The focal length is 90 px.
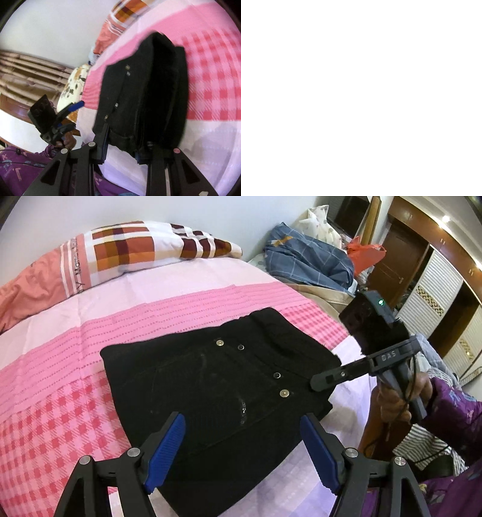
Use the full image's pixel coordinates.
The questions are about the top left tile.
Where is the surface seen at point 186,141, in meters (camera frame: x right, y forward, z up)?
(0.088, 0.092, -0.051)

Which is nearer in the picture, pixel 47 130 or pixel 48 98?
pixel 47 130

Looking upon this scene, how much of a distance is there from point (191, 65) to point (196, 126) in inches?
3.78

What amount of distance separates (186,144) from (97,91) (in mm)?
427

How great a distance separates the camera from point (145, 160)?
0.063 m

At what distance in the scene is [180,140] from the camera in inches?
3.87

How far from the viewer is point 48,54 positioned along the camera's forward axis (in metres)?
0.858

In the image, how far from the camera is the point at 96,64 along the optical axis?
0.681 meters

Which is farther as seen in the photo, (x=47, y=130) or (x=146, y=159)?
(x=47, y=130)

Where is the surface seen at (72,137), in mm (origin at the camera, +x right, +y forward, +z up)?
(-166, 277, -124)

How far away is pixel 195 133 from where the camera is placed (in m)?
0.085

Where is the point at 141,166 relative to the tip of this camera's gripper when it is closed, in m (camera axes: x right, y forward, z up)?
(0.036, 0.002, -0.074)

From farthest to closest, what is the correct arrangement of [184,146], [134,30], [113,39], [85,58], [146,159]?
[85,58], [113,39], [134,30], [184,146], [146,159]

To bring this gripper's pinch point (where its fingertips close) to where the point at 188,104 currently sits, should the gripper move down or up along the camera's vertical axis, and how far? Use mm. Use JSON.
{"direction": "up", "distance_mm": 34}

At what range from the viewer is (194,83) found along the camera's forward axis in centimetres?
10.2

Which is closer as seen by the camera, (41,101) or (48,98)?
(41,101)

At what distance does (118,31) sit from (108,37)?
0.301ft

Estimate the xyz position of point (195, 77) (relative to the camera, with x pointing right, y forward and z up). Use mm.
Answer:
(113, 101, 37)

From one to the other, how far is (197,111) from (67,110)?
11.83 inches

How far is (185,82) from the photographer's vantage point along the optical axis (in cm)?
10.8

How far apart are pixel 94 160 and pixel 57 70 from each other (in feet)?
4.716

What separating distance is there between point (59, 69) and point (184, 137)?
1.471 metres

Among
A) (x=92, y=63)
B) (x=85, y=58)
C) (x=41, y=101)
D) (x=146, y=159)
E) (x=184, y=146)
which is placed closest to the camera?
(x=146, y=159)

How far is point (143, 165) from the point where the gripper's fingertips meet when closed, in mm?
82

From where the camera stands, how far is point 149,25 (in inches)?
8.84

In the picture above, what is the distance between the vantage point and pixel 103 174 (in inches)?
7.96

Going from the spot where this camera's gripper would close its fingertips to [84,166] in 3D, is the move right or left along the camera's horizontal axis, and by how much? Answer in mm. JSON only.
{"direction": "left", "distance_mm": 26}
